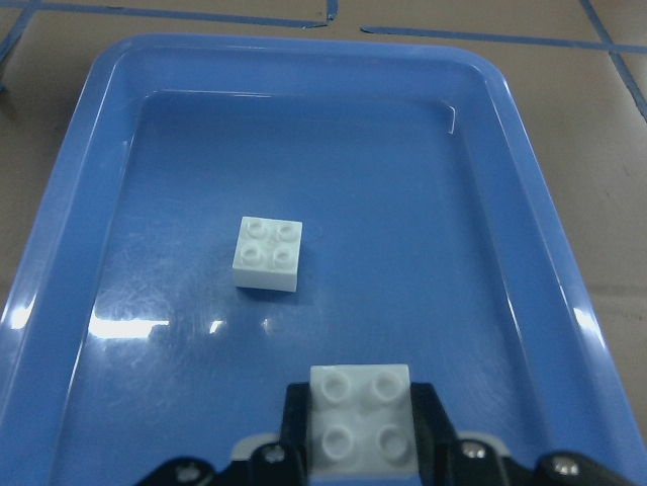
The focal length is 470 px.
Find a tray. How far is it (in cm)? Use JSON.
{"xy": [140, 361], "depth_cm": 21.8}
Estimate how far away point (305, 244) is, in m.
0.262
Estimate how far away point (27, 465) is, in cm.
18.5
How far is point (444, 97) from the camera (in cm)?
33.5
